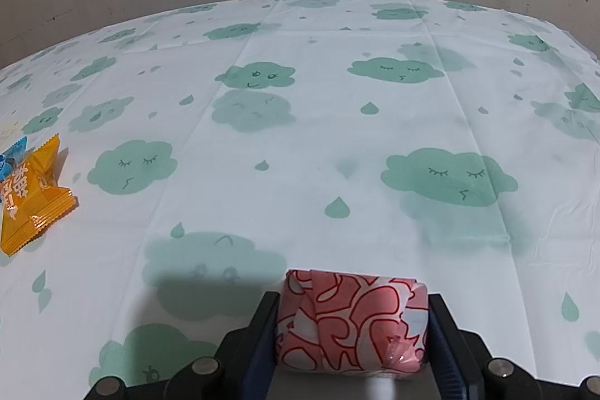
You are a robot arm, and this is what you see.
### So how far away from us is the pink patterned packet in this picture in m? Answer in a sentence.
The pink patterned packet sits 0.100 m from the camera.

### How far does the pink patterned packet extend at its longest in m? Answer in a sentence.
From one end to the other, the pink patterned packet is roughly 0.047 m.

